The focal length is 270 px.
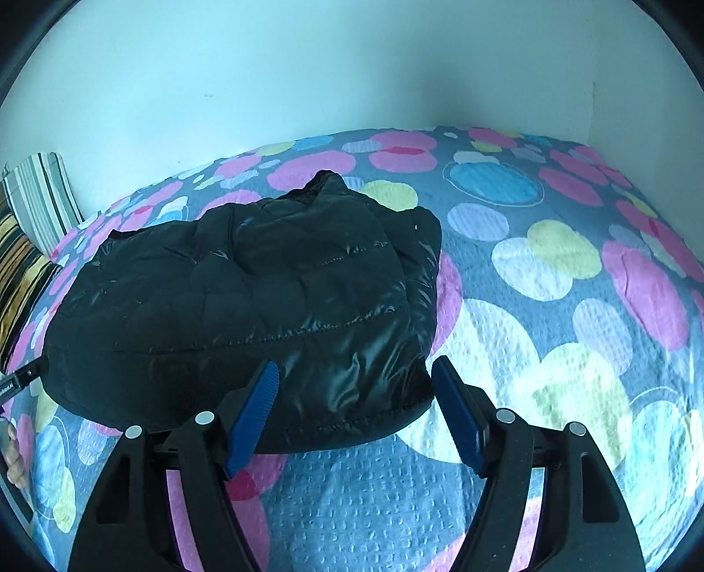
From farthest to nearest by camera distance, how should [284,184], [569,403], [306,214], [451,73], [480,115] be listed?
[480,115]
[451,73]
[284,184]
[306,214]
[569,403]

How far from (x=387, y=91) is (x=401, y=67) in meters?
0.076

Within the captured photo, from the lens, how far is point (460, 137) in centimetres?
49.1

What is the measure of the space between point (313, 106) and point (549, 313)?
2.139 feet

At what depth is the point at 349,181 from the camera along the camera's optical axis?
38.1 centimetres

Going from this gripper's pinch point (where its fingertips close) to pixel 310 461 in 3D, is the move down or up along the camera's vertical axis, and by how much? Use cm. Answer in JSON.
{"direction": "down", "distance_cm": 6.4}

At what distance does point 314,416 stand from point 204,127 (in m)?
0.775

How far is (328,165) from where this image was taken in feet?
1.418

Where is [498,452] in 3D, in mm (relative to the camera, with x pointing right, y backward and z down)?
(41, -60, 46)

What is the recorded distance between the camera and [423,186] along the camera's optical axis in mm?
349

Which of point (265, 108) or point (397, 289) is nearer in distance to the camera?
point (397, 289)

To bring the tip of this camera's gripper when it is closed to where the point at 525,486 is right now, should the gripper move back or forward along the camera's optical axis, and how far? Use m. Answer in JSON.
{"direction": "back", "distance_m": 0.087}

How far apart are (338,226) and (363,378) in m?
0.110

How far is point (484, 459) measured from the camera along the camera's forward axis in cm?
6.1

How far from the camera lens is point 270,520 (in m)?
0.110

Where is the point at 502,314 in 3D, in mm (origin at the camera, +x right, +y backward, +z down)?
(117, -194, 16)

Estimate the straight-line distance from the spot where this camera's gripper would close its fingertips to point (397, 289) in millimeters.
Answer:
50

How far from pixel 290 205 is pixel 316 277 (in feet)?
0.358

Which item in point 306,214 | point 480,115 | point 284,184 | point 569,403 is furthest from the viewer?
point 480,115

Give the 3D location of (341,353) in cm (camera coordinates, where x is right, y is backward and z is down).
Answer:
(-0.7, -12.7, 2.8)

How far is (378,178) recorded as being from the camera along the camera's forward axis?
1.232 ft

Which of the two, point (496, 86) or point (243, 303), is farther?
point (496, 86)

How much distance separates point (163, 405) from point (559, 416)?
0.814ft

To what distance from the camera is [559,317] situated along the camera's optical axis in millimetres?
181

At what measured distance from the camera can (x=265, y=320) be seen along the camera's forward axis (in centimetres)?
14.1

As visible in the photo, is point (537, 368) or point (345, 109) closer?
point (537, 368)

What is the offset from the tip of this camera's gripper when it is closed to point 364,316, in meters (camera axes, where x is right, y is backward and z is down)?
(0.003, -0.009, -0.025)
